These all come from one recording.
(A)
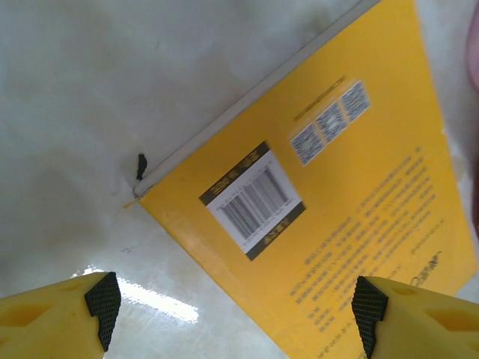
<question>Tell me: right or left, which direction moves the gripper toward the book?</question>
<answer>right</answer>
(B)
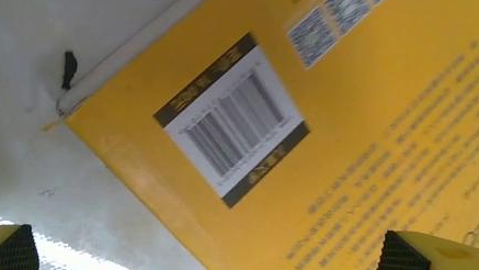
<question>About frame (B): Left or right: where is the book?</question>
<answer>right</answer>
